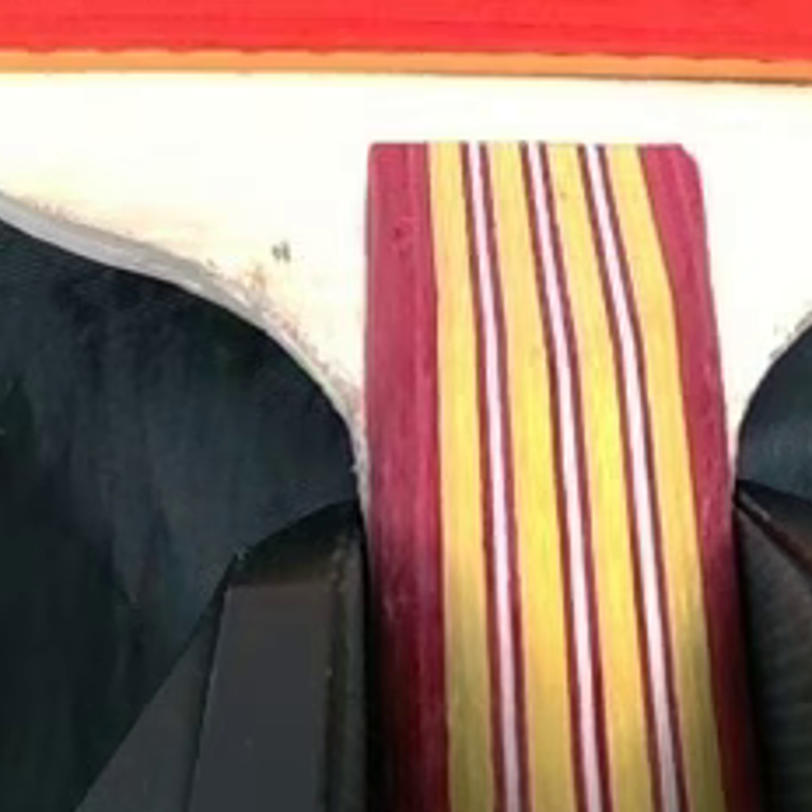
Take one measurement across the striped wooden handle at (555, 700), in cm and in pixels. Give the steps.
Actual size ≈ 2.1 cm
Edge pixels: (383, 704), (740, 696)
Size in the image = sqrt((740 - 383)^2 + (704 - 696)^2) = 357 px
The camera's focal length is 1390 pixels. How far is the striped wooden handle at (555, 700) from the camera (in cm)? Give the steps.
Distance = focal length * actual size / size in the image = 1390 * 2.1 / 357 = 8.2 cm
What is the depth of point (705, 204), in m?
0.10
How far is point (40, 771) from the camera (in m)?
0.11
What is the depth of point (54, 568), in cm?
11.3
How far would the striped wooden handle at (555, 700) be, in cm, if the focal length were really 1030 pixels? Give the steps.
Distance = focal length * actual size / size in the image = 1030 * 2.1 / 357 = 6.1 cm
